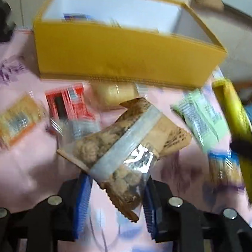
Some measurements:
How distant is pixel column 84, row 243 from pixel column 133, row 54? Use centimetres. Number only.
27
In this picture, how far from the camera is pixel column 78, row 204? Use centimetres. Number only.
8
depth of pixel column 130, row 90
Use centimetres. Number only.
27
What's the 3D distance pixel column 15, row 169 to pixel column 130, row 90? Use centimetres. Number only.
20
